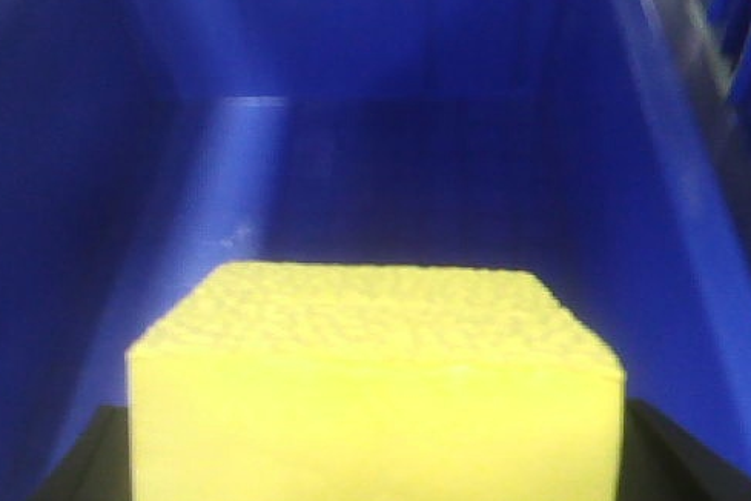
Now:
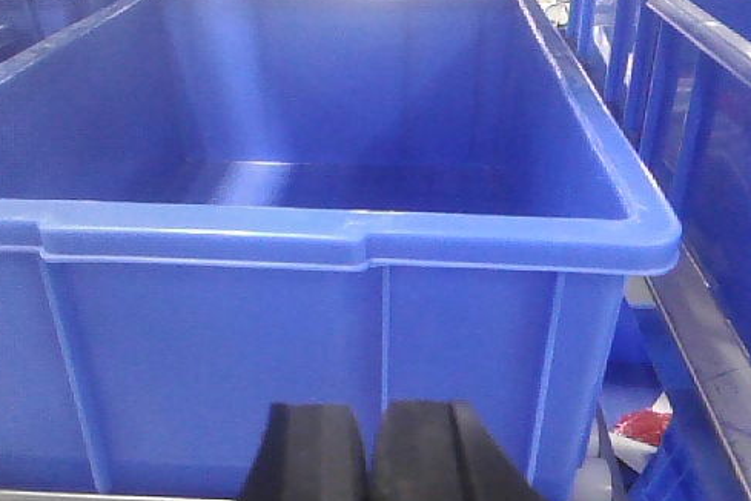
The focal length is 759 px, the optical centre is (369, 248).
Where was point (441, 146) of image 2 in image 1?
[474, 75]
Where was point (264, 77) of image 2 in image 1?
[244, 2]
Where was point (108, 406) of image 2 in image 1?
out of view
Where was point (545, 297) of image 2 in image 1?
out of view
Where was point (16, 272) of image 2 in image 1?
out of view
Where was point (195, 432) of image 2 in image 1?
out of view
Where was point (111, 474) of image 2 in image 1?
out of view
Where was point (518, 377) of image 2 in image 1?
out of view
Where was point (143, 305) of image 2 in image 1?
out of view
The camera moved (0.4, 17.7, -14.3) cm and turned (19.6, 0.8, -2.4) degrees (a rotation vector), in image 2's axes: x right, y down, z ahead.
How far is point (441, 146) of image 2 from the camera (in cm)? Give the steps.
Same point in image 1: (474, 75)
Lens distortion: small
Without the rotation = (474, 75) rotated by (-19.6, -0.8, 2.4) degrees = (463, 342)
Parallax in y = 342 - 146 = 196 px
Pixels from centre = 342 - 248 = 94 px
Depth = (focal length × move down - pixels from centre × move ahead) / parallax = (759 × 17.7 - 94 × (-14.3)) / 196 = (13434.3 - (-1344.2)) / 196 = 14778.5 / 196 = 75.4 cm
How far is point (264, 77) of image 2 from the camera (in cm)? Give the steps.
Same point in image 1: (244, 2)
Lens distortion: small
Without the rotation = (244, 2) rotated by (-19.6, -0.8, 2.4) degrees = (244, 265)
Parallax in y = 265 - 77 = 188 px
Pixels from centre = 265 - 248 = 17 px
Depth = (focal length × move down - pixels from centre × move ahead) / parallax = (759 × 17.7 - 17 × (-14.3)) / 188 = (13434.3 - (-243.1)) / 188 = 13677.4 / 188 = 72.8 cm
